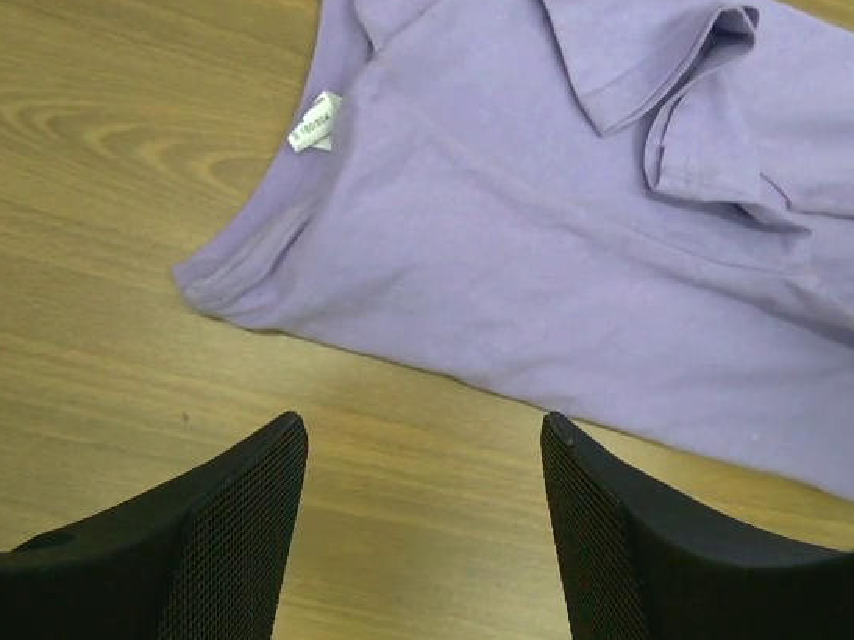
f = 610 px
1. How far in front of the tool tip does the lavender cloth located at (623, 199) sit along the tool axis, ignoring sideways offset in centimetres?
Estimated 16.0 cm.
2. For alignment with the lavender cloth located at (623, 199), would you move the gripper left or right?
Going by the photo, right.
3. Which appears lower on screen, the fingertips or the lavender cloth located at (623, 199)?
The fingertips are lower in the image.
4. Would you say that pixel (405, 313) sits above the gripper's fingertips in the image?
Yes.
